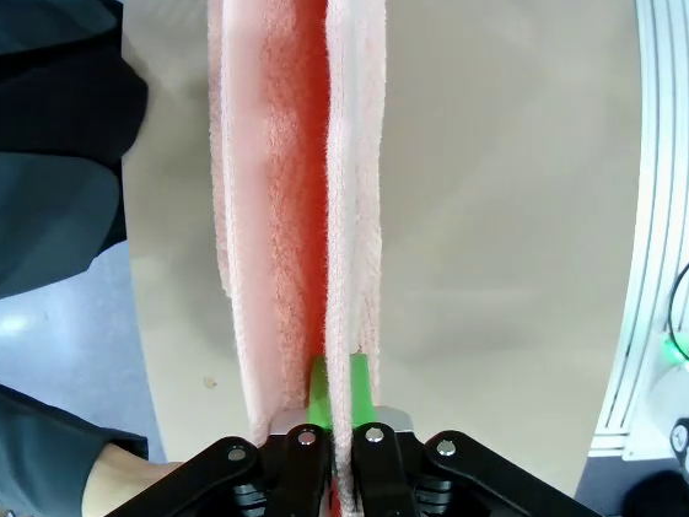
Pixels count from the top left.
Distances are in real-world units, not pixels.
range the spot at pixel 41,236 to the spot at pixel 590,165 ... 59.6 cm.
the spot at pixel 235,388 / the spot at pixel 23,378 distance ... 216.8 cm.
the spot at pixel 235,388 depth (from camera) ... 54.5 cm.
